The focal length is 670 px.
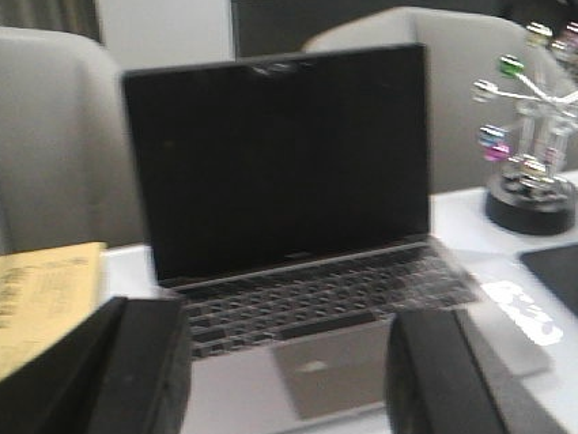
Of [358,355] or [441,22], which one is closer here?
[358,355]

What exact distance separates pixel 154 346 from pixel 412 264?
593 mm

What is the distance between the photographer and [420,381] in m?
0.092

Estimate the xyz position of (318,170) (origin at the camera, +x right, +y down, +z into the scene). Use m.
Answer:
(0.030, -0.046, 0.662)

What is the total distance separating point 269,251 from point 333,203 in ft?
0.267

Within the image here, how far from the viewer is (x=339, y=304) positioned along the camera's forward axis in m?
0.621

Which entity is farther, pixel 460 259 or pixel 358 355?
pixel 460 259

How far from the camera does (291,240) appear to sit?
2.230 feet

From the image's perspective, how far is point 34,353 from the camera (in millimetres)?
487

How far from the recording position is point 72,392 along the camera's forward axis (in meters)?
0.085

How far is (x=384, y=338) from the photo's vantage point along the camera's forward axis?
578 millimetres

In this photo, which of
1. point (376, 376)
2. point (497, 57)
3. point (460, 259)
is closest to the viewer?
point (376, 376)

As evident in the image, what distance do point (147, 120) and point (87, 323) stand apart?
516 millimetres

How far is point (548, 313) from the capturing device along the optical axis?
61.7cm

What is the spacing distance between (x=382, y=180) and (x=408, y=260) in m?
0.086

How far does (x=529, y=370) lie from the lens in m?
0.543

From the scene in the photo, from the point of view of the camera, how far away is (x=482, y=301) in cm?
62.1

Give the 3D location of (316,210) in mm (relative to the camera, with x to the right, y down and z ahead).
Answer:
(28, -7, 676)

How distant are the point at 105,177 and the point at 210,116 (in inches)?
15.02

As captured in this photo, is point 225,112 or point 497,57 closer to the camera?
point 225,112

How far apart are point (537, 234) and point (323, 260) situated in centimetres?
24.5

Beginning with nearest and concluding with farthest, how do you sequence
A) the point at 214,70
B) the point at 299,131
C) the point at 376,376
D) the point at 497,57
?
the point at 376,376, the point at 214,70, the point at 299,131, the point at 497,57

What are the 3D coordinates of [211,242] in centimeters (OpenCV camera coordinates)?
(-7.6, 2.5, 65.6)
